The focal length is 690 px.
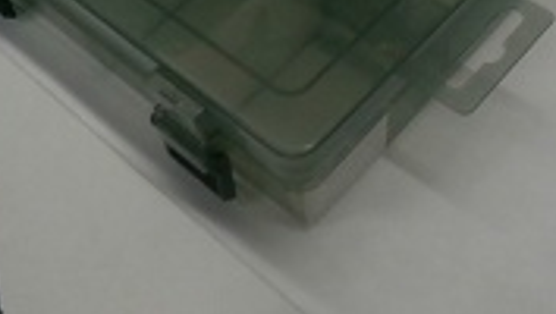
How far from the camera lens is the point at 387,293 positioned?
194mm

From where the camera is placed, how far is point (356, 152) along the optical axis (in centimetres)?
18.7

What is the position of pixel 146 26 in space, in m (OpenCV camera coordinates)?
(-0.036, -0.036, 0.187)

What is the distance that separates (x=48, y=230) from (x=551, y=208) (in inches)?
6.06

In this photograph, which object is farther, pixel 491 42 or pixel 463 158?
pixel 463 158

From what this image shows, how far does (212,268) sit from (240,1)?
102mm

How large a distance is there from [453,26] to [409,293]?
7.4cm

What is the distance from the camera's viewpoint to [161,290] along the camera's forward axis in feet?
0.66

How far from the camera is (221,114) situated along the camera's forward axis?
0.568 ft

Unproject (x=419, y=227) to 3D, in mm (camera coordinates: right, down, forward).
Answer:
(42, 21, 202)

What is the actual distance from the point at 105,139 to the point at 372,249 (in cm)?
9.6

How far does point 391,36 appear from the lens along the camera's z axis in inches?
6.99

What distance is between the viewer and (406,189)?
0.682 ft

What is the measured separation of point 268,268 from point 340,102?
59 millimetres

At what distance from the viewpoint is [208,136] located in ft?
0.61

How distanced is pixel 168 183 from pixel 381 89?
81 mm

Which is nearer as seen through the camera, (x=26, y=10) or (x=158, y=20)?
(x=158, y=20)

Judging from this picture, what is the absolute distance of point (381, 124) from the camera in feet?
0.63

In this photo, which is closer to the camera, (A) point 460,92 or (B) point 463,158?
(A) point 460,92

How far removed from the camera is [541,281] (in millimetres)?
191

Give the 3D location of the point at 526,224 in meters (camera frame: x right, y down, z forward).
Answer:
(0.072, 0.020, 0.199)

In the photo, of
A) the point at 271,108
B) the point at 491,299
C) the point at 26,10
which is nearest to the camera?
the point at 271,108

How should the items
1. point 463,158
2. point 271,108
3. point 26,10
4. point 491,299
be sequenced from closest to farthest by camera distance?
1. point 271,108
2. point 491,299
3. point 463,158
4. point 26,10
